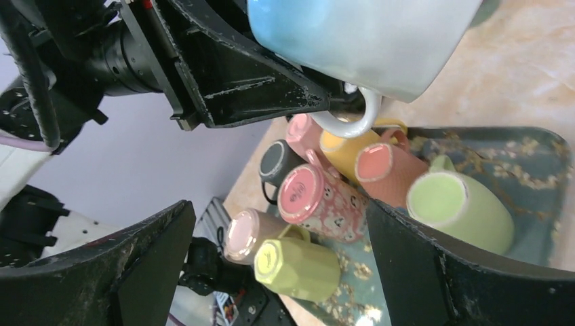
The point at <362, 98> is it farther from camera than the point at <466, 146>?
Options: No | Yes
No

The point at <335, 118> is it farther from camera than the point at <16, 257>?
Options: Yes | No
No

The point at <476, 84> is it farther from camera than the point at <168, 52>?
Options: Yes | No
Yes

What distance separates the point at <310, 219> from the camera?
Options: 4.3 inches | 2.3 inches | 8.0 inches | 14.9 inches
14.9 inches

How far do you reckon the point at <466, 146> is from the point at <362, 98>?
Options: 5.9 inches | 10.5 inches | 3.3 inches | 1.8 inches
10.5 inches

If I drew a straight line from the point at <476, 84> to the point at <16, 257>, how long would it be?
Options: 14.6 inches | 25.3 inches
25.3 inches

